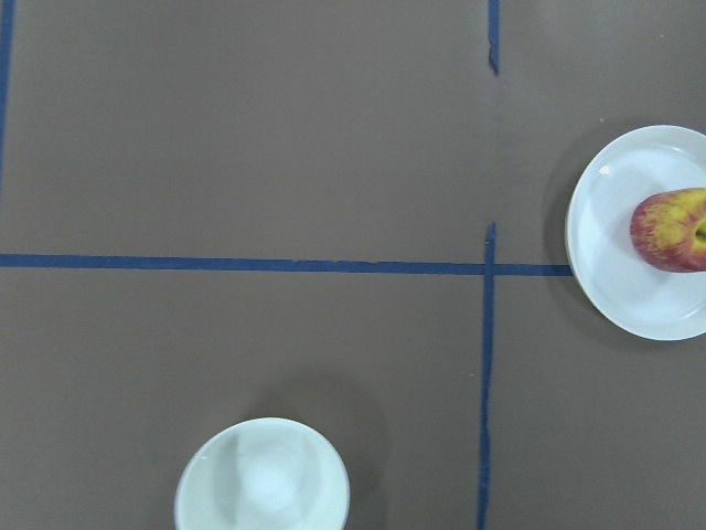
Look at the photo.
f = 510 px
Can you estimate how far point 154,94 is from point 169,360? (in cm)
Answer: 20cm.
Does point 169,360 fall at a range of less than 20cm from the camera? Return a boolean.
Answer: False
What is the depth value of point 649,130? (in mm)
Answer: 422mm.
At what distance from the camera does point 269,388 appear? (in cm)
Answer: 39cm.
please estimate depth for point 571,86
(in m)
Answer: 0.43m.
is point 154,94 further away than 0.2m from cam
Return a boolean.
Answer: True
